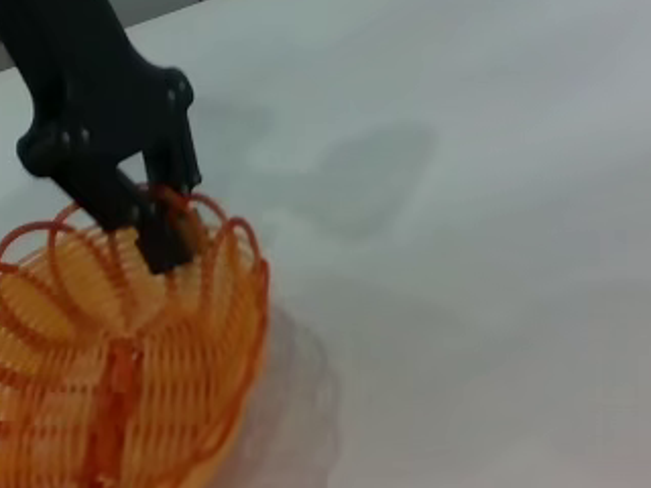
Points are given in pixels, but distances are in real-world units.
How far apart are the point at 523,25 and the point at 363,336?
0.934ft

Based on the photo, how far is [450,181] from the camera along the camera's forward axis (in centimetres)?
57.9

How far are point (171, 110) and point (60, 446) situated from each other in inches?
5.01

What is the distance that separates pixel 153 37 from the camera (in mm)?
771

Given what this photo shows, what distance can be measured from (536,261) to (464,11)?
0.858 ft

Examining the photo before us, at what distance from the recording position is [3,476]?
422mm

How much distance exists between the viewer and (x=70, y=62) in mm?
420

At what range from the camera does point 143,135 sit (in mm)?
440

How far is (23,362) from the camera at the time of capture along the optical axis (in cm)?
46.8

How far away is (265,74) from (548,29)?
0.159 meters

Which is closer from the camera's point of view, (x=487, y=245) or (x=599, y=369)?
(x=599, y=369)

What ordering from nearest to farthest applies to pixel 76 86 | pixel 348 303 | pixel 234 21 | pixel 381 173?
1. pixel 76 86
2. pixel 348 303
3. pixel 381 173
4. pixel 234 21

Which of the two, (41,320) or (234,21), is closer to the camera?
(41,320)

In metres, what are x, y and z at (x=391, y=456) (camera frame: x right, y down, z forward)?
(0.023, 0.074, 0.436)

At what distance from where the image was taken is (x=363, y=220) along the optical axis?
1.840 ft

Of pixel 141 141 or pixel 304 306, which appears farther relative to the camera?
pixel 304 306

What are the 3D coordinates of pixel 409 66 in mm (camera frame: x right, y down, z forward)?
(46, -98, 684)

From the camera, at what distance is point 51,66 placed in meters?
0.420

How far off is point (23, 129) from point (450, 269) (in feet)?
0.954

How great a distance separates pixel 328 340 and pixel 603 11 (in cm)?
31.3

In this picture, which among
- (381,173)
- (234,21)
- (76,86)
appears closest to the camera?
(76,86)

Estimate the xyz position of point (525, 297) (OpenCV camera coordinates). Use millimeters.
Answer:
(79, 21, 500)

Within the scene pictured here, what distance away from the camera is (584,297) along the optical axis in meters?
0.496
